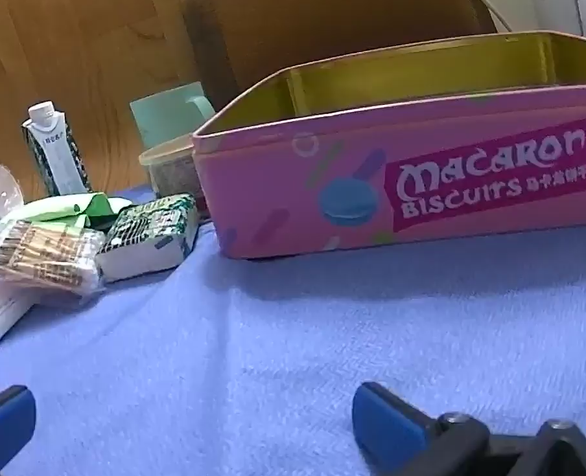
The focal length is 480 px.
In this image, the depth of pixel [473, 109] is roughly 0.197 m.
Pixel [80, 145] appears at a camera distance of 0.561 m.
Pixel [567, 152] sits 0.197 m from the camera.
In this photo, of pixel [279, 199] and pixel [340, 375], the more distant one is pixel [279, 199].
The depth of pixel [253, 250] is 0.253 m.
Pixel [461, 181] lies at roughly 0.215 m from the camera.
